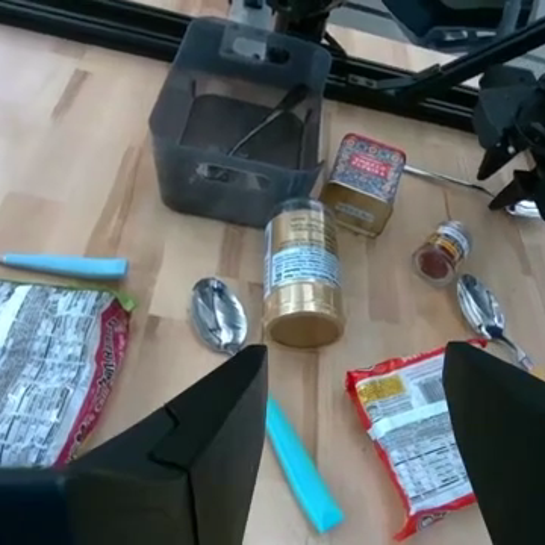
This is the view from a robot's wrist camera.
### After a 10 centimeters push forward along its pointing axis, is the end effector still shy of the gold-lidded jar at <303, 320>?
Yes.

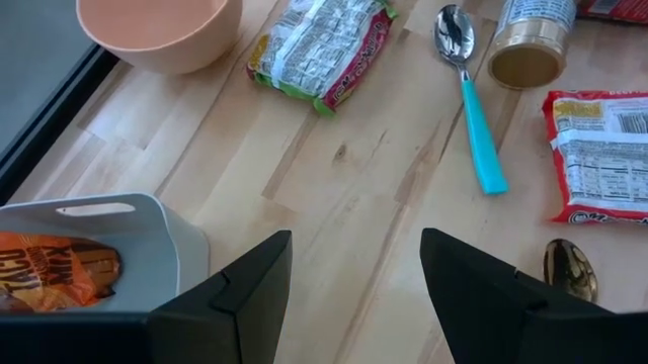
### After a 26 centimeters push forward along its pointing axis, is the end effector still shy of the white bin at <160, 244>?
No.

